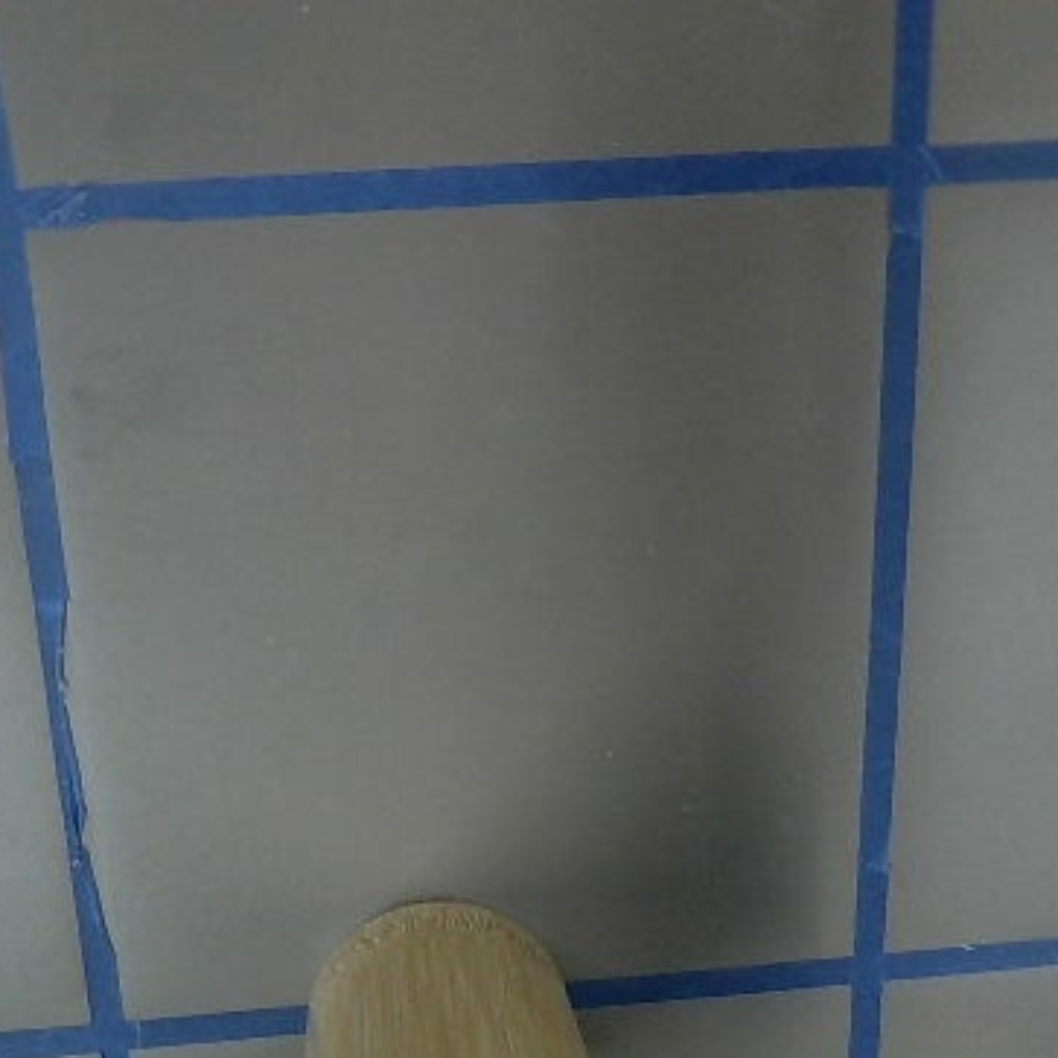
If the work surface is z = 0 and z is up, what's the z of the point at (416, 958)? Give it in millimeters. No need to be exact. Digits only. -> 31
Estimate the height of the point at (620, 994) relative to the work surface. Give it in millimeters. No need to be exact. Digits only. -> 0
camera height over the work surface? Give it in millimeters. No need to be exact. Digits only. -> 372
